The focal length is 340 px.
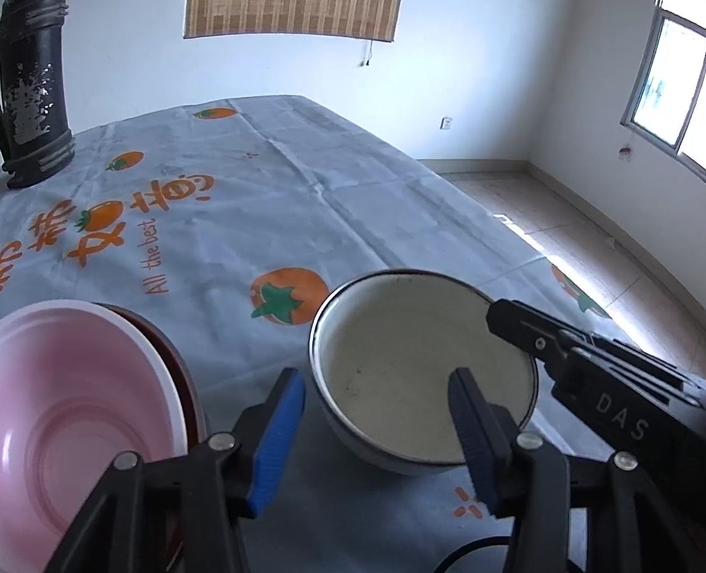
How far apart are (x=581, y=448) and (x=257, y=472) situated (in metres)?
0.19

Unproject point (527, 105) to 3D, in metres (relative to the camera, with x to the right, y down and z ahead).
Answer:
(1.508, -1.606, 2.398)

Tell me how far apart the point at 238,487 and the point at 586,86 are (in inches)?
133.89

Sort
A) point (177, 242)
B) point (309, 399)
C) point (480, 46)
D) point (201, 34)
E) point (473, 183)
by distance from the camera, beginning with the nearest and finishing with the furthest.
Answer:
point (309, 399) < point (177, 242) < point (201, 34) < point (480, 46) < point (473, 183)

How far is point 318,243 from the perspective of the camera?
0.27m

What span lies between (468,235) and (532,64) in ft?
9.47

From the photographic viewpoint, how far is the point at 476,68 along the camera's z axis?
1978mm

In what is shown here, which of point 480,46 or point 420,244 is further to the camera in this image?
point 480,46

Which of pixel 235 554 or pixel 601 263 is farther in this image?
pixel 601 263

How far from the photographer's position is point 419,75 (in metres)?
1.87

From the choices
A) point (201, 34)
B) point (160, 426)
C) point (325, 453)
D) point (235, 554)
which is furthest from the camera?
point (201, 34)

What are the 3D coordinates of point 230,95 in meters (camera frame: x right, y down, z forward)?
(-0.653, -0.986, 1.487)

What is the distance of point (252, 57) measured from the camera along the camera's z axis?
1403mm

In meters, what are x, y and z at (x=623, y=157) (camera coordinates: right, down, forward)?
(2.256, -1.114, 2.032)

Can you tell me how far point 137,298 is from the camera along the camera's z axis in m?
0.20

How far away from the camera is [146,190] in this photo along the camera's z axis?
1.002ft

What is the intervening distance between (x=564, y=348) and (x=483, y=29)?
8.510 ft

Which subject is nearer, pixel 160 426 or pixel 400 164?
pixel 160 426

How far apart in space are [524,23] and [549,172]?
1.46 m

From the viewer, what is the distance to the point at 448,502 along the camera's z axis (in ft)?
0.44

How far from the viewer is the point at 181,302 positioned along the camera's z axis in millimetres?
205

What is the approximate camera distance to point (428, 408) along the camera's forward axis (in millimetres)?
160

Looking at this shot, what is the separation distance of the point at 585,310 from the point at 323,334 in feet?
0.79
